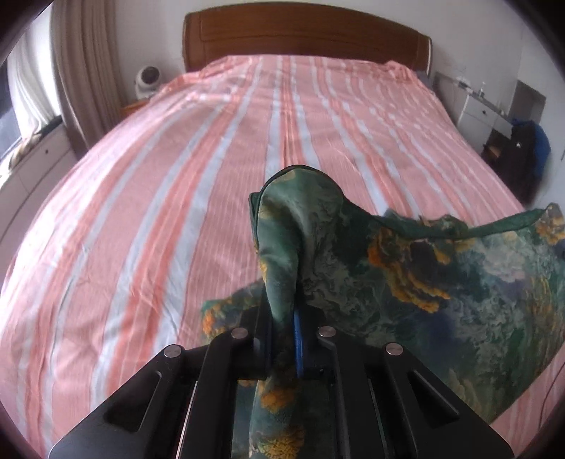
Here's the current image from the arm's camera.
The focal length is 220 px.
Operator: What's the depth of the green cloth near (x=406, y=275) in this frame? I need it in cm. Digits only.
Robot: 18.4
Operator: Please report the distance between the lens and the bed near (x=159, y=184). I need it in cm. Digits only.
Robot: 32.9
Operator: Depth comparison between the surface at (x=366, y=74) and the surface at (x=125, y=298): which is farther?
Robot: surface at (x=366, y=74)
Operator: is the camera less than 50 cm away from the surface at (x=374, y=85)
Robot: no
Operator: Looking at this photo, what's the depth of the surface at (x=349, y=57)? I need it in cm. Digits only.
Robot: 104.4
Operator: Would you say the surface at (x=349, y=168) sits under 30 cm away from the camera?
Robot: no
